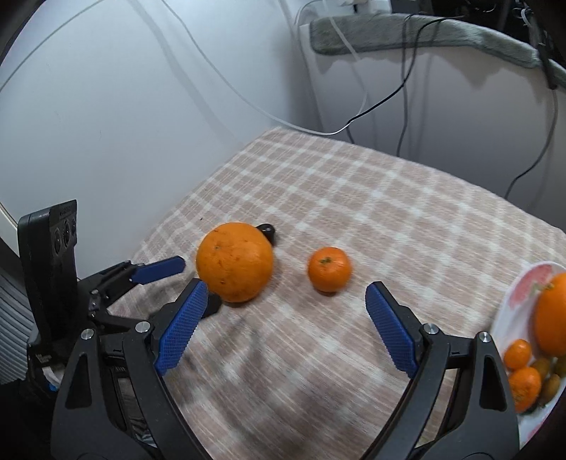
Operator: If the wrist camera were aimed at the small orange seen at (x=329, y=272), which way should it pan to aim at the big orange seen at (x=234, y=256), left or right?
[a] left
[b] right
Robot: [a]
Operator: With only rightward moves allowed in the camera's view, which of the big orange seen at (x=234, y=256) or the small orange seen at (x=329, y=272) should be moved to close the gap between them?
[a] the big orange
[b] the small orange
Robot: [a]
